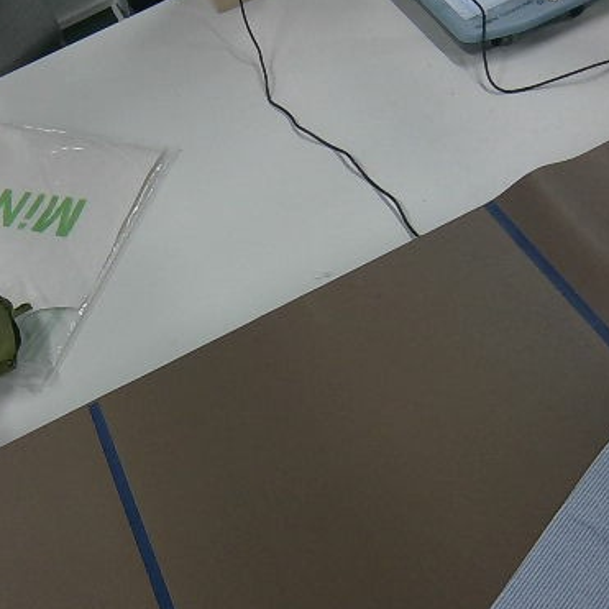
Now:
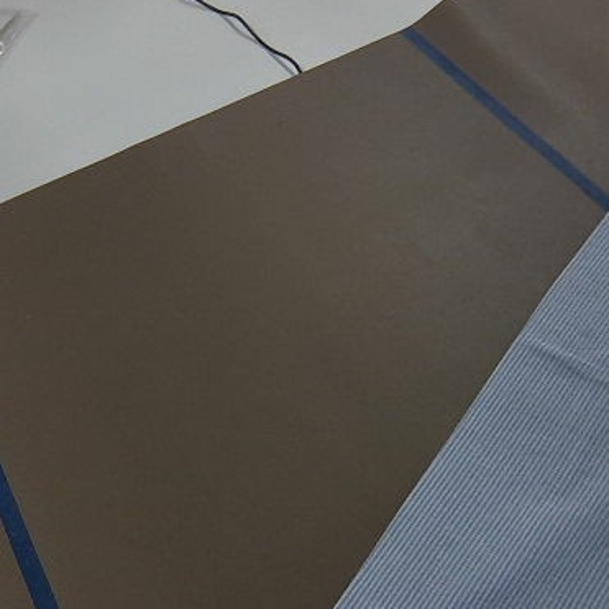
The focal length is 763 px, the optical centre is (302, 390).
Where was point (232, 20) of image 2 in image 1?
[343, 156]
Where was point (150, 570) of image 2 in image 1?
out of view
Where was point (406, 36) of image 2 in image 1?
[489, 211]
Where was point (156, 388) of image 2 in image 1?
[279, 534]
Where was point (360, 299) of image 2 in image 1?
[437, 465]
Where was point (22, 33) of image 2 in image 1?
[167, 170]
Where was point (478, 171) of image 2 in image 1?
[540, 348]
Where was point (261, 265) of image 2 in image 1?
[360, 430]
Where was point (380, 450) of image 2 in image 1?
[447, 598]
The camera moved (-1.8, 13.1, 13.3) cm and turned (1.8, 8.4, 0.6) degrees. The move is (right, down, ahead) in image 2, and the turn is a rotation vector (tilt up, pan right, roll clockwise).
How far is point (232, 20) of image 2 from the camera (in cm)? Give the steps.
Match in image 1: (343, 156)
Lens distortion: small
Corrected for the turn = (343, 156) rotated by (-1.8, -8.4, -0.6) degrees = (229, 182)
Disparity in y = 182 - 20 = 162 px
Pixels from centre = 182 - 390 = -208 px
Depth = (focal length * move down - pixels from centre * move ahead) / disparity = (763 * 13.1 - (-208) * 13.3) / 162 = (9995.3 - (-2766.4)) / 162 = 12761.7 / 162 = 78.8 cm
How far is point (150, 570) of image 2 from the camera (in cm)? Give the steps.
Match in image 1: out of view, so can't triangulate
Estimated depth ≈ 38.1 cm
